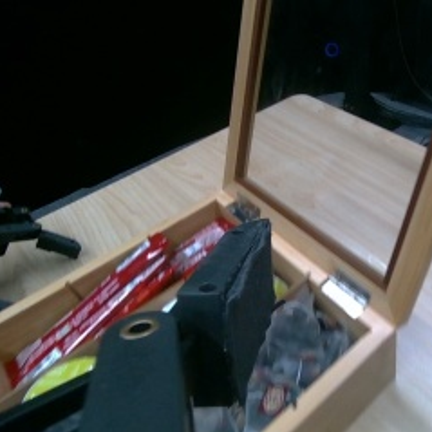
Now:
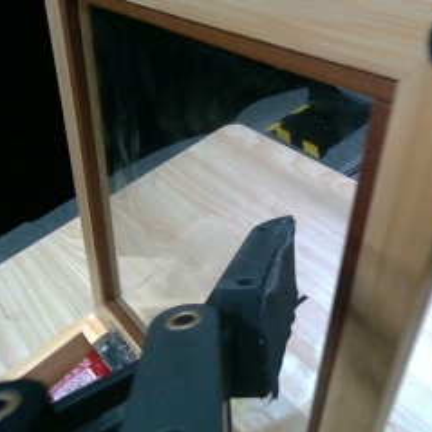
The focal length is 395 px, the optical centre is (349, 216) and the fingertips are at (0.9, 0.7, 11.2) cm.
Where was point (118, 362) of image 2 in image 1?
[245, 218]
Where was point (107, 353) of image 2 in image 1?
[236, 214]
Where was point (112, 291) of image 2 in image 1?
[242, 172]
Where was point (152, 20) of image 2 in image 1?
out of view
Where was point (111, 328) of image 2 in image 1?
[237, 198]
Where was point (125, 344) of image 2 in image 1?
[250, 207]
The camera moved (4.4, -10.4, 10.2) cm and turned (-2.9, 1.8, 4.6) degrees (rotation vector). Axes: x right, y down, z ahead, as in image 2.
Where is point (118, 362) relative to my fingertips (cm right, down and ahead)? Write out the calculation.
Same point in image 1: (245, 218)
Lens distortion: small
Corrected for the turn = (245, 218) rotated by (2.9, -1.8, -4.6) degrees = (231, 207)
Parallax in y = 207 - 362 = -155 px
Pixels from centre = 207 - 216 = -9 px
Depth = (focal length * move down - pixels from centre * move ahead) / parallax = (395 * (-10.4) - (-9) * 10.2) / (-155) = (-4108 - (-91.8)) / (-155) = -4016.2 / (-155) = 25.9 cm
Right of the camera ≈ -15.4 cm
Down from the camera ≈ 9.7 cm
Offset = (right, down, depth) - fingertips = (-15.4, 9.7, 25.9) - (0.9, 0.7, 11.2) = (-16.3, 9.0, 14.7) cm
Between the fingers? no
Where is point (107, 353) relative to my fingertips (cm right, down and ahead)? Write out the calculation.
Same point in image 1: (236, 214)
Lens distortion: small
Corrected for the turn = (236, 214) rotated by (2.9, -1.8, -4.6) degrees = (222, 204)
Parallax in y = 204 - 353 = -149 px
Pixels from centre = 204 - 216 = -12 px
Depth = (focal length * move down - pixels from centre * move ahead) / parallax = (395 * (-10.4) - (-12) * 10.2) / (-149) = (-4108 - (-122.4)) / (-149) = -3985.6 / (-149) = 26.7 cm
Right of the camera ≈ -16.6 cm
Down from the camera ≈ 9.4 cm
Offset = (right, down, depth) - fingertips = (-16.6, 9.4, 26.7) - (0.9, 0.7, 11.2) = (-17.5, 8.7, 15.5) cm
Between the fingers? no
